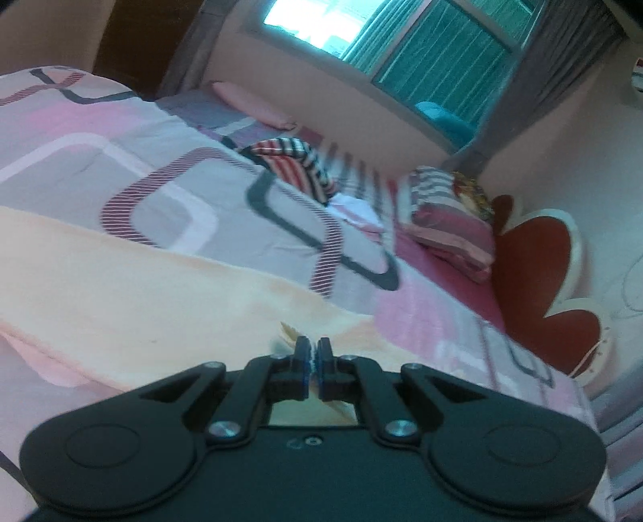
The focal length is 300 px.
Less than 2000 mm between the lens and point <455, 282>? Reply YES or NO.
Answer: YES.
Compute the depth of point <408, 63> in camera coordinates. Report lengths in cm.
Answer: 158.6 cm.
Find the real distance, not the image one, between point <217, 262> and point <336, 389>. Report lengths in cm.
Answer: They're about 20.7 cm apart.
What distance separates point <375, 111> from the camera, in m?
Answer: Somewhere near 1.652 m.
